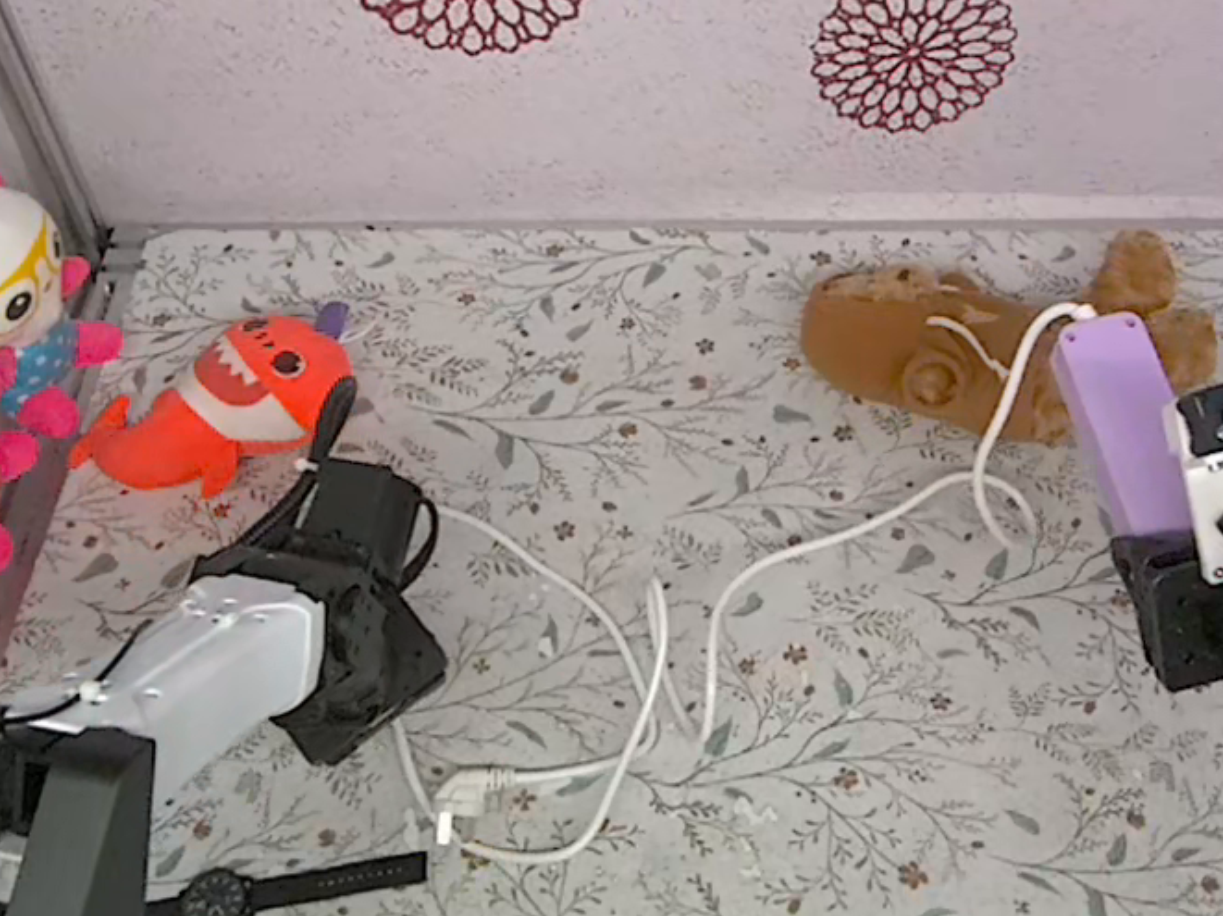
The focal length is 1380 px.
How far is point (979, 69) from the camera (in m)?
1.166
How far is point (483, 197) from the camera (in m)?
1.263
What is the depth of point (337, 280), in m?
1.206
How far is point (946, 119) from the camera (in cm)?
120.7
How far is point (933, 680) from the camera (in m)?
0.965
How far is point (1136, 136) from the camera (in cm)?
122.5
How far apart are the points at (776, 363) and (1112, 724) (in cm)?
38.7
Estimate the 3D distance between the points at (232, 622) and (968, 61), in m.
0.802
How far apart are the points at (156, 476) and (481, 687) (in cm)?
30.9
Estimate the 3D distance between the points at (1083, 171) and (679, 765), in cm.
65.9
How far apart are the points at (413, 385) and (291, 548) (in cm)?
38.5
